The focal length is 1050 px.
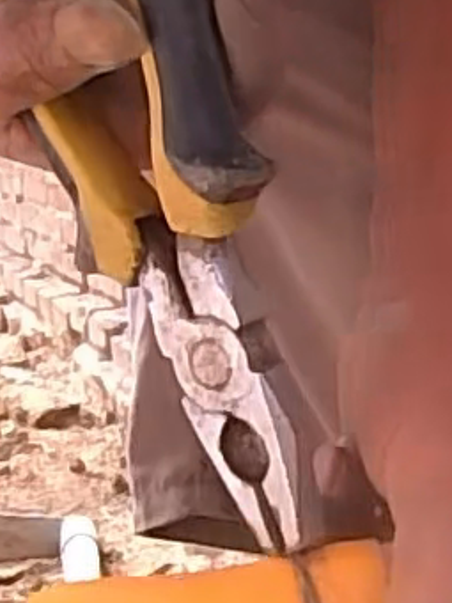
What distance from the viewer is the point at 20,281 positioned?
7.825ft

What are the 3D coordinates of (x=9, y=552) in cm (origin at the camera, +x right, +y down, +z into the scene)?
(-25.8, 30.0, 123.4)

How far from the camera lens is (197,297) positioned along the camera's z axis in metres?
0.25

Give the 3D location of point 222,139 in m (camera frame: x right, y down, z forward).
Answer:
(-0.001, -0.037, 0.242)

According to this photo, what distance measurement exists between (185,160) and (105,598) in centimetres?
11.5

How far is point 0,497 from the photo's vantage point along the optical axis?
1534 mm

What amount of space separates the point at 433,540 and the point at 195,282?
0.08 meters

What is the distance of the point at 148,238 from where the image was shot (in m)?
0.26

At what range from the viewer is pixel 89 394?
6.115 feet

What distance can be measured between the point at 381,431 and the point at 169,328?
0.188 ft

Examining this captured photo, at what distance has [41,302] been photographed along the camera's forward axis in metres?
2.20

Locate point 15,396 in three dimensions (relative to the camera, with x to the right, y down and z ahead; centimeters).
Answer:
(-39.1, 17.6, 192.3)

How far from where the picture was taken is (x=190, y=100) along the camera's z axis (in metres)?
0.24

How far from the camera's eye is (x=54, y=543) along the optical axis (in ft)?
4.15

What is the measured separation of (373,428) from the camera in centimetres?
26.2

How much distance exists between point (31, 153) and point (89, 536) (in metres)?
1.00

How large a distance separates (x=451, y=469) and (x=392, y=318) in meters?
0.05
